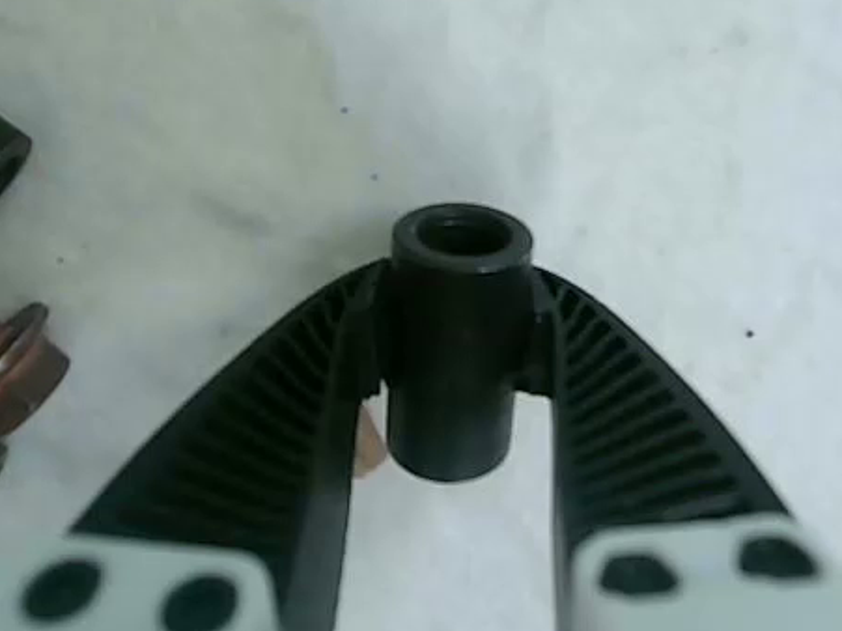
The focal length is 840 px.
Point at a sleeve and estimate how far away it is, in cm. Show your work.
Position in the image: (458, 374)
Edge pixels: (465, 204), (465, 480)
Size in pixels = 480 − 204 = 276 px
Physical size ≈ 4.0 cm
Depth = focal length × physical size ÷ size in pixels = 840 × 4.0 ÷ 276 = 12.2 cm
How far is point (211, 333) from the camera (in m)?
0.134
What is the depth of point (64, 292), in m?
0.131
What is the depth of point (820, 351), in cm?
14.3
